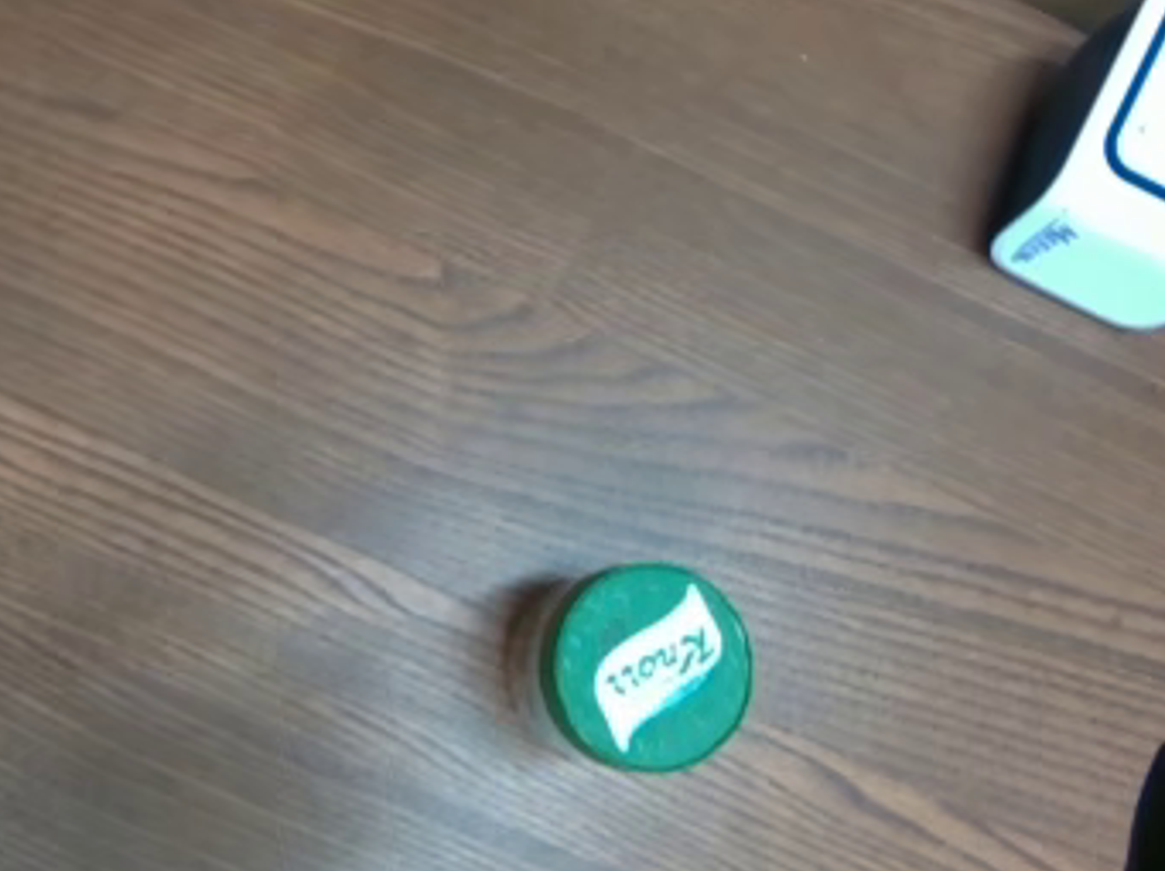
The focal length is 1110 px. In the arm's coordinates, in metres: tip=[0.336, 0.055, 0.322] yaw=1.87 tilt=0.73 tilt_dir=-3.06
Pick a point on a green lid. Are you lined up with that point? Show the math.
Green lid: pixel (643, 654)
Where the gripper would land if it went straight down: (320, 722)
Offset right in the image ≈ 0.095 m
Offset up in the image ≈ 0.023 m
Image right, in the arm's axes = (cos(yaw), sin(yaw)) = (cos(1.87), sin(1.87)) = (-0.295, 0.956)
Image up, in the arm's axes = (-sin(yaw), cos(yaw)) = (-0.956, -0.295)
Move = offset right * image right + offset up * image up = 0.095 * (-0.295, 0.956) + 0.023 * (-0.956, -0.295) = (-0.050, 0.084) m
New position = tip + move = (0.336, 0.055) + (-0.050, 0.084) = (0.286, 0.139) m
Distance to move = sqrt((-0.050)^2 + 0.084^2) = 0.098 m
Lined up (within 0.02 m)? 0.098 >= 0.02, so no
